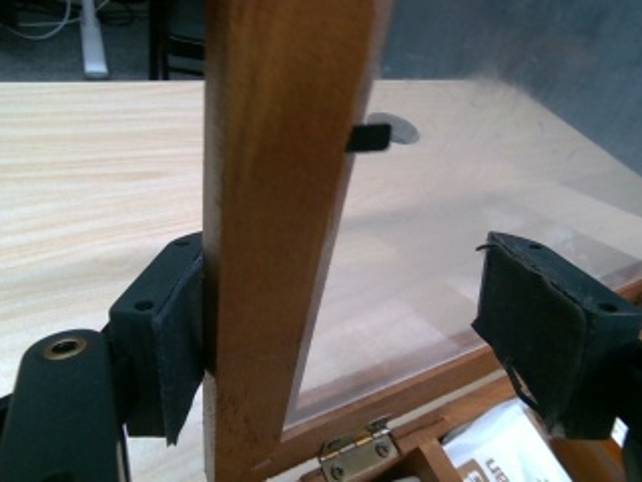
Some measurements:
### what depth is the surface at [524, 326] at
(Unit: m) Just the number.
0.083

### what depth is the surface at [342, 227] at
(Unit: m) Just the number.
0.074

### what depth is the surface at [494, 454] at
(Unit: m) Just the number.
0.153

### what depth is the surface at [422, 99] at
(Unit: m) Just the number.
0.068

### what depth is the surface at [502, 183] at
(Unit: m) Just the number.
0.094

